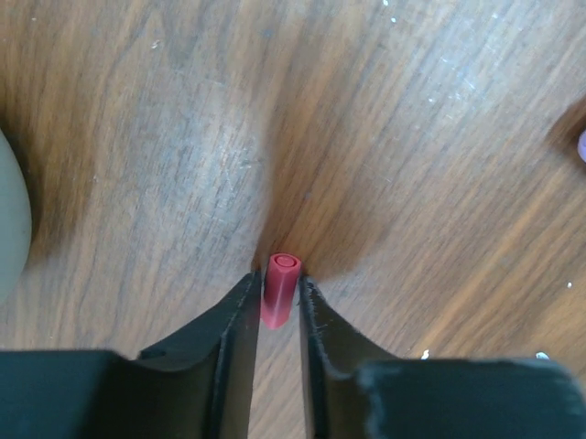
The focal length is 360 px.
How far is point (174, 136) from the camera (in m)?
0.125
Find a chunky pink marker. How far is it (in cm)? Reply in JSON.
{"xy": [284, 270], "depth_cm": 13.7}
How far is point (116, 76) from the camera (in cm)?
11.7
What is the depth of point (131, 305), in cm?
16.2
